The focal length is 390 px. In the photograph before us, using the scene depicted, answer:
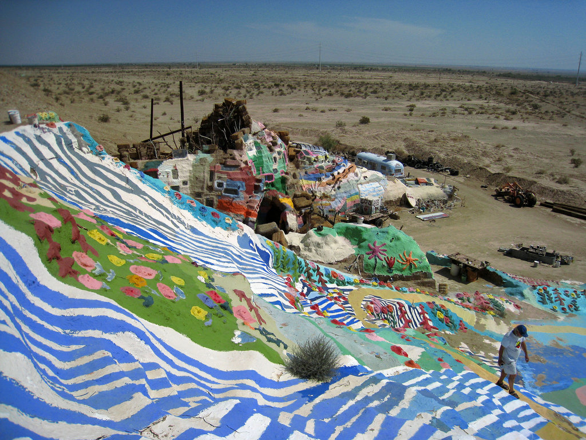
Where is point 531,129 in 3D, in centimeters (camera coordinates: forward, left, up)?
(3825, -2361, 893)

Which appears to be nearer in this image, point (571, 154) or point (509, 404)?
point (509, 404)

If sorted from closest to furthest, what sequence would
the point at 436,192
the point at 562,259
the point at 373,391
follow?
the point at 373,391 < the point at 562,259 < the point at 436,192

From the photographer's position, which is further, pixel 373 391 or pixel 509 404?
pixel 509 404

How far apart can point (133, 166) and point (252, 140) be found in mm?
4409

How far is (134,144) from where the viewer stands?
13.6 m

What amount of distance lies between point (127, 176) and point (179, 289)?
4.17 metres

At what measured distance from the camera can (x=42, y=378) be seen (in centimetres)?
329

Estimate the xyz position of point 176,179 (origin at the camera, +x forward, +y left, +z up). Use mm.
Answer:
(12438, 3750, 1318)

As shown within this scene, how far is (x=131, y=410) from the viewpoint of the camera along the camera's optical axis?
3.39 m

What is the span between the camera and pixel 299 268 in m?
9.62

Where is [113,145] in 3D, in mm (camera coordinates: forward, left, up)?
(20547, 9575, 3943)

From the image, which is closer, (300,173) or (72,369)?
(72,369)

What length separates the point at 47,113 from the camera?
823 cm

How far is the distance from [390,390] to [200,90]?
53.0 m

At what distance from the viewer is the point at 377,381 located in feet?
15.6

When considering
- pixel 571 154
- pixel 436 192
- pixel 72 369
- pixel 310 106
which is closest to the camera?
pixel 72 369

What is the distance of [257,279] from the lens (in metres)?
7.71

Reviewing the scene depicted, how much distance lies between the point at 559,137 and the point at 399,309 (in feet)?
117

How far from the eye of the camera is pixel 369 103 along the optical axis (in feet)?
167

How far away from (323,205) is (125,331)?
13162mm

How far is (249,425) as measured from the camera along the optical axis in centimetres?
356

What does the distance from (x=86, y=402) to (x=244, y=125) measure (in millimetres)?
12799
